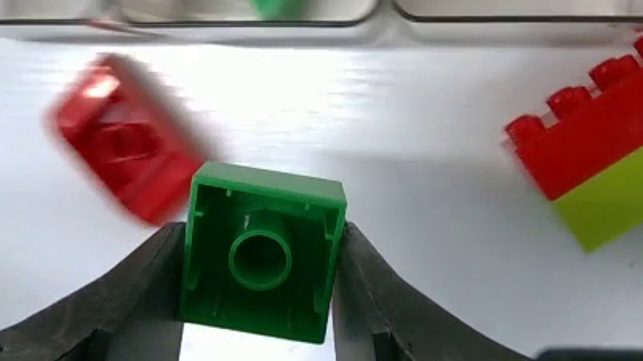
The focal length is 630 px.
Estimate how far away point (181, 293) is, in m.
0.131
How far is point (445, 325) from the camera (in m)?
0.086
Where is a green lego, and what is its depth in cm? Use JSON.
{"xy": [263, 227], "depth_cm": 13.1}
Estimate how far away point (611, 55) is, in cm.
20.7
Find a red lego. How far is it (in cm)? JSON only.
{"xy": [600, 122], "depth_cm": 18.1}
